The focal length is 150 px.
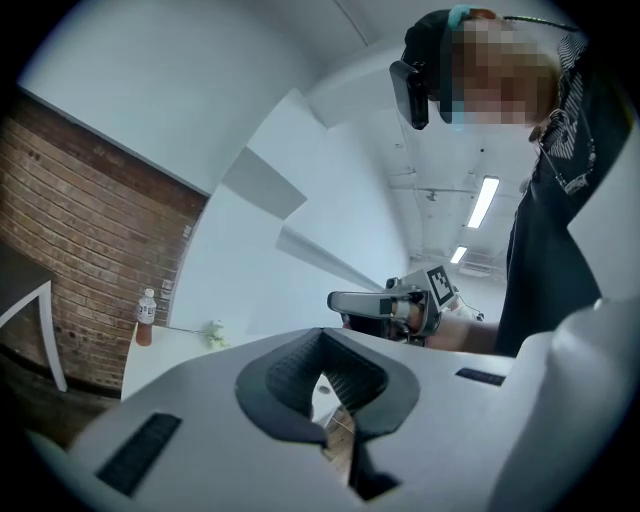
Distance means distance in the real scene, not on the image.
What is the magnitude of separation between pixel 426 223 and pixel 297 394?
4.063 metres

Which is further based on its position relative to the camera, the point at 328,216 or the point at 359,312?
the point at 328,216

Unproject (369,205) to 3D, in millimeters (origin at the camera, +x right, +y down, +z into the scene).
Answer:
(624, -624, 1815)

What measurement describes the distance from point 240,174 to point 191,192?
31.7 centimetres

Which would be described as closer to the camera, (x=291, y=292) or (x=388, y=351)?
(x=388, y=351)

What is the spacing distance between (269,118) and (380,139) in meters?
1.714

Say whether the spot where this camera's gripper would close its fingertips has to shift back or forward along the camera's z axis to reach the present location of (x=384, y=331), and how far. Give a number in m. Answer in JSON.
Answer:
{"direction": "forward", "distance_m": 0.070}

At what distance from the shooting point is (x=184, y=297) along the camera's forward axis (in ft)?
1.725

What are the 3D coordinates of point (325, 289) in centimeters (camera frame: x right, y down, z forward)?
(5.8, 38.6, 164.2)

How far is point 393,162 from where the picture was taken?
1.854m

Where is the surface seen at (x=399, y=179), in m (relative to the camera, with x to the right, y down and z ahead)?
(1.262, -1.199, 2.105)

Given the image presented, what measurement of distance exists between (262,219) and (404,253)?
4222 millimetres

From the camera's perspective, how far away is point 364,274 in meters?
1.976

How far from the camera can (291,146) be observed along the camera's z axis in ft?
2.133

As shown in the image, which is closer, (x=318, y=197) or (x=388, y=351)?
(x=388, y=351)

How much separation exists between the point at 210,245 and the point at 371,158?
203.0 centimetres

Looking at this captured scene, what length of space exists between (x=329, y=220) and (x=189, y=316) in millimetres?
1140

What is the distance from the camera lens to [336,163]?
1.207m

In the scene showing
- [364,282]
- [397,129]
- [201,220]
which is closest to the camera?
[201,220]

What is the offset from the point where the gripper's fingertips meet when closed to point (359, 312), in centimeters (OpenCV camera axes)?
(3.6, 1.2, 5.2)

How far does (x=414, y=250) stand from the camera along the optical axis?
14.092 feet

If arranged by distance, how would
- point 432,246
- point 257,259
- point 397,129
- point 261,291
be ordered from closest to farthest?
point 257,259
point 261,291
point 397,129
point 432,246

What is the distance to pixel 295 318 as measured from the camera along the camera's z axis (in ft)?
4.417

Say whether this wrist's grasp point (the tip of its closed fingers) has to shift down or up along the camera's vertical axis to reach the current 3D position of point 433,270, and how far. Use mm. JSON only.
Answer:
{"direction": "up", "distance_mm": 30}

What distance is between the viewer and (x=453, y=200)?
7.103 ft

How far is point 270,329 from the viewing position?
1.140m

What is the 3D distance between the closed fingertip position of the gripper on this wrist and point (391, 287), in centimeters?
17.2
